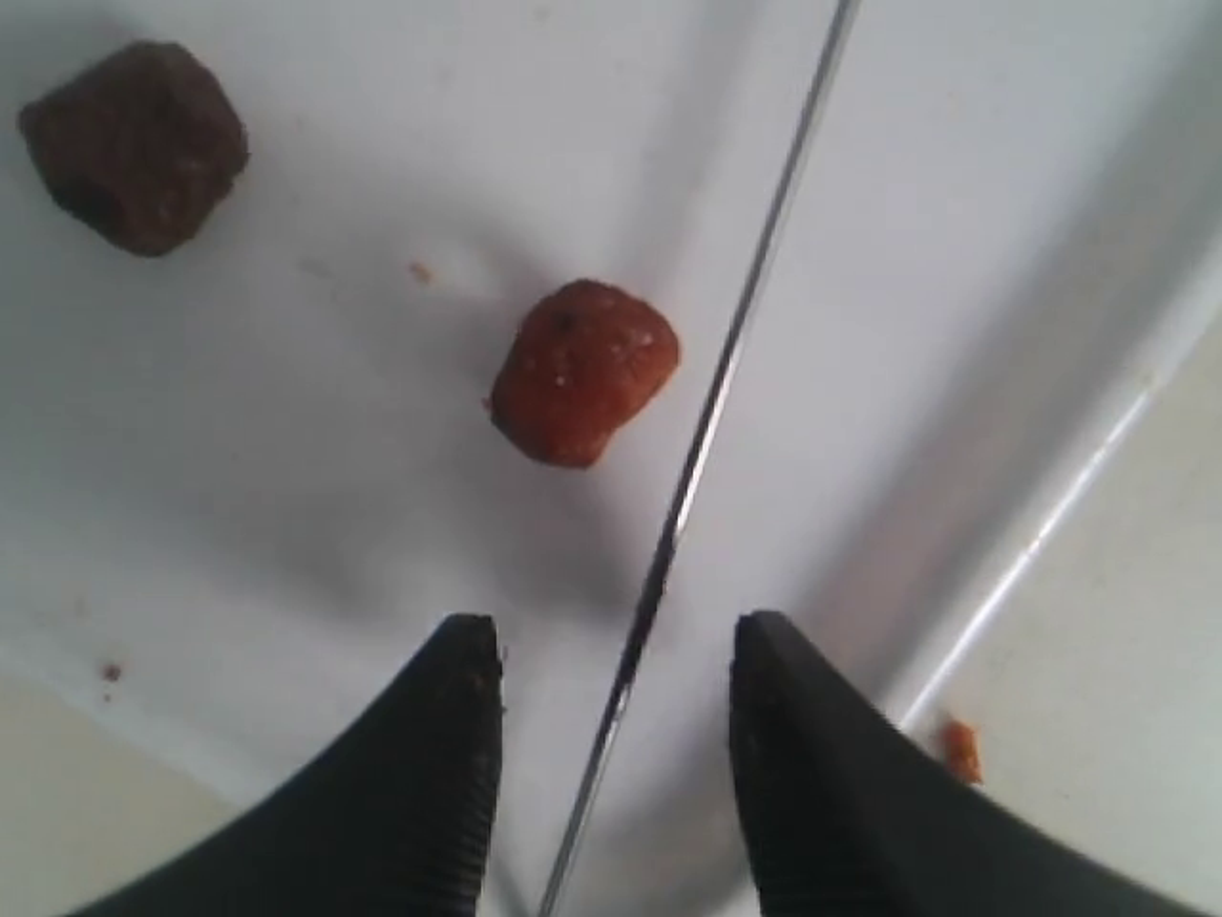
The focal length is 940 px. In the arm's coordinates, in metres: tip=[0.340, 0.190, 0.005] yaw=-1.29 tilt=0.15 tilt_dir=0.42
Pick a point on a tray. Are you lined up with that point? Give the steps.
Tray: pixel (260, 478)
Spot straight below the gripper: (619, 626)
Offset right in the image ~ -0.051 m
Offset up in the image ~ 0.021 m
Image right, in the arm's axes = (cos(yaw), sin(yaw)) = (cos(-1.29), sin(-1.29)) = (0.277, -0.961)
Image up, in the arm's axes = (-sin(yaw), cos(yaw)) = (0.961, 0.277)
Move = offset right * image right + offset up * image up = -0.051 * (0.277, -0.961) + 0.021 * (0.961, 0.277) = (0.006, 0.055) m
New position = tip + move = (0.340, 0.190) + (0.006, 0.055) = (0.346, 0.245) m
Distance to move = sqrt(0.006**2 + 0.055**2) = 0.055 m
Lined up (within 0.02 m)? 0.055 >= 0.02, so no
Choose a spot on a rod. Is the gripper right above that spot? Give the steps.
Rod: pixel (837, 33)
Spot straight below the gripper: (619, 626)
Offset right in the image ~ 0.028 m
Offset up in the image ~ 0.083 m
Image right, in the arm's axes = (cos(yaw), sin(yaw)) = (cos(-1.29), sin(-1.29)) = (0.277, -0.961)
Image up, in the arm's axes = (-sin(yaw), cos(yaw)) = (0.961, 0.277)
Move = offset right * image right + offset up * image up = 0.028 * (0.277, -0.961) + 0.083 * (0.961, 0.277) = (0.088, -0.004) m
New position = tip + move = (0.340, 0.190) + (0.088, -0.004) = (0.428, 0.186) m
Distance to move = sqrt(0.088**2 + (-0.004)**2) = 0.088 m
Lined up (within 0.02 m)? 0.088 >= 0.02, so no
